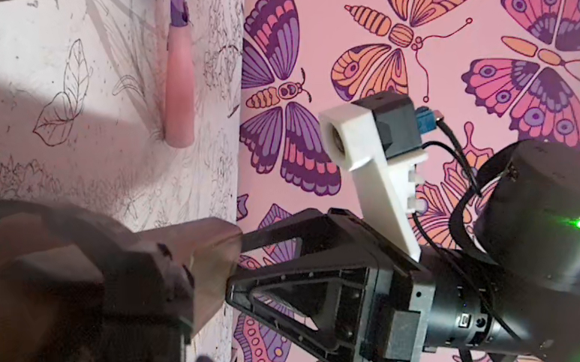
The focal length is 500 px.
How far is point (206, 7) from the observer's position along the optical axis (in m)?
0.559

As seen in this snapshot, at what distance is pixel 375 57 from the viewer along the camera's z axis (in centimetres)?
84.3

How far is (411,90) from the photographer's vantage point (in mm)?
840

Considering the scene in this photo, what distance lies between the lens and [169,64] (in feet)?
1.283

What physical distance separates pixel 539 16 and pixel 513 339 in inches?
23.13

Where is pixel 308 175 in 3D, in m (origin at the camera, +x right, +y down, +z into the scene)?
(0.019, -0.012, 0.859)

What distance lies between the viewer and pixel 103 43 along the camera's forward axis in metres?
0.291

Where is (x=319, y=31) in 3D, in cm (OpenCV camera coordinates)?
(4.2, -23.2, 84.8)

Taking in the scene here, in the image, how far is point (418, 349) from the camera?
1.055ft

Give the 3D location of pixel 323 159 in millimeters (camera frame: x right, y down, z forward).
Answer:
(42, -37, 855)

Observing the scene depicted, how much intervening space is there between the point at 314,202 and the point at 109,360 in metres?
0.783

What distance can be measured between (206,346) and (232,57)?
369mm

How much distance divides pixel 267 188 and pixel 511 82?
378 millimetres

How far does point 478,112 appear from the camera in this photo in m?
0.835

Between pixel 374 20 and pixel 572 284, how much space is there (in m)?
0.568

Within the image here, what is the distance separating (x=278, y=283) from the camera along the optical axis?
31.1cm

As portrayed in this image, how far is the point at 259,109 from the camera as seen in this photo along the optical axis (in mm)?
860

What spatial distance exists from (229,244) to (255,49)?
61.0cm
